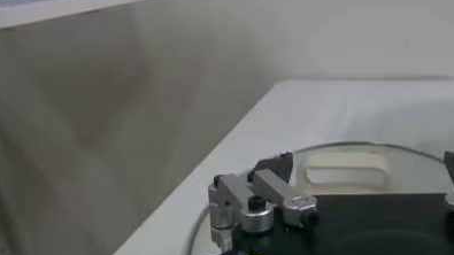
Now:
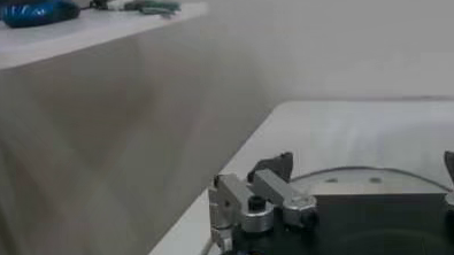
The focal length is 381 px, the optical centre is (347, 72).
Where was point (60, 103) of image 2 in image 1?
[54, 81]
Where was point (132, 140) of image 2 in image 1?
[128, 119]
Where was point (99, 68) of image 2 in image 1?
[94, 45]
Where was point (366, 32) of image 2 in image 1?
[365, 10]
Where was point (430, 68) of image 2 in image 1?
[430, 47]
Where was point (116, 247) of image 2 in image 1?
[113, 226]
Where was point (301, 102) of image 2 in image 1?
[299, 81]
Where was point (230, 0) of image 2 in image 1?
out of view
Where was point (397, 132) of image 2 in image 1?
[395, 110]
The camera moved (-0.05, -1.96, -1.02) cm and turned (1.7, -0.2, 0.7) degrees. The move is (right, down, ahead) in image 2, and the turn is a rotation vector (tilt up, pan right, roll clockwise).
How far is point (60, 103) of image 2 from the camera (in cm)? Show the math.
Match in image 1: (54, 81)
Lens distortion: small
Corrected for the turn = (54, 81) rotated by (-1.7, 0.2, -0.7) degrees = (56, 96)
Shift in y = 96 - 103 = -7 px, too small to triangulate
Depth by eye ≈ 88.5 cm
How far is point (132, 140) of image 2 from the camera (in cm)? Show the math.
Match in image 1: (128, 119)
Lens distortion: small
Corrected for the turn = (128, 119) rotated by (-1.7, 0.2, -0.7) degrees = (130, 133)
Shift in y = 133 - 140 = -7 px, too small to triangulate
Depth by eye ≈ 87.8 cm
